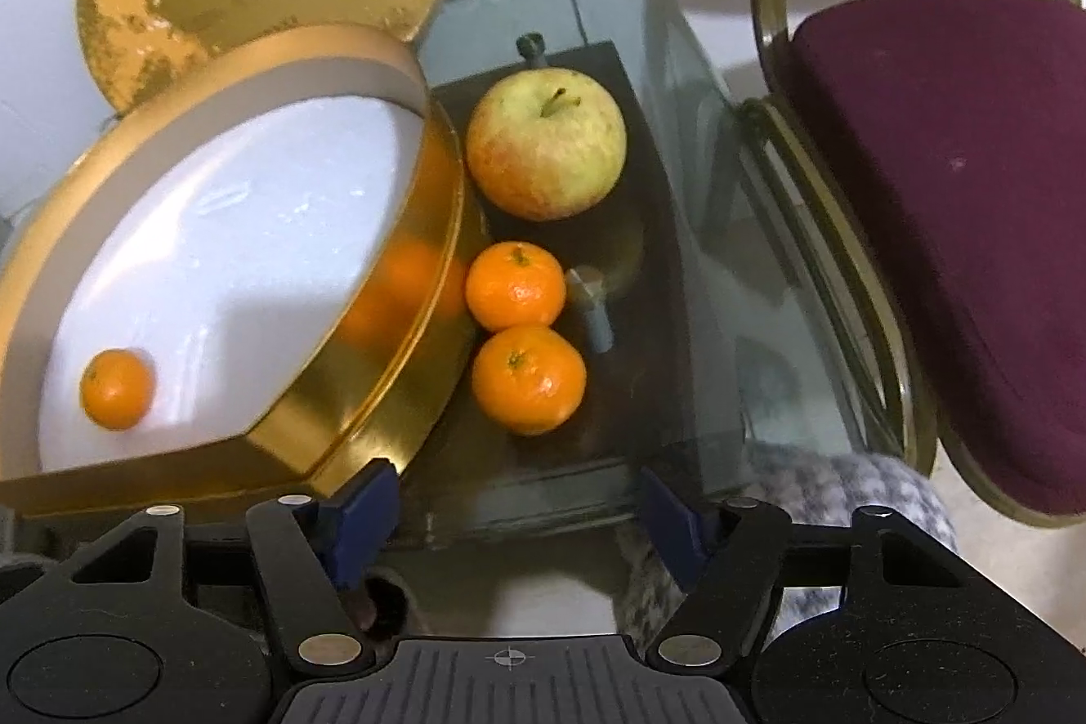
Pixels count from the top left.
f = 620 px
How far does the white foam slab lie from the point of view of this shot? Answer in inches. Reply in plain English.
That's 13.8 inches.
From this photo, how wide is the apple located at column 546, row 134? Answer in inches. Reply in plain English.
Roughly 3.0 inches.
